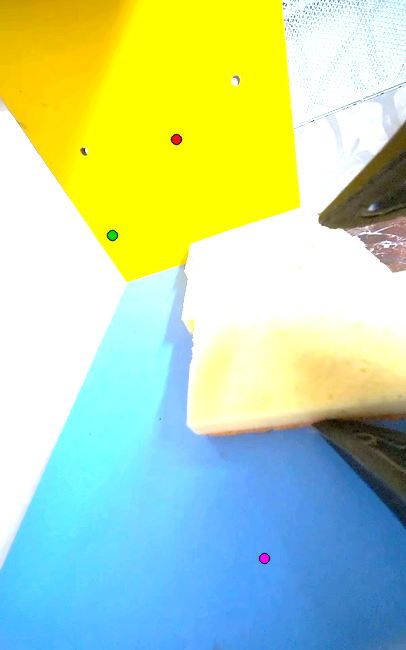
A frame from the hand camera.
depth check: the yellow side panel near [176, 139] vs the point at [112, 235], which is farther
The point at [112, 235]
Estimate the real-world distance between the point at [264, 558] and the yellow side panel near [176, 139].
271 mm
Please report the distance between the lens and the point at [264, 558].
77 mm
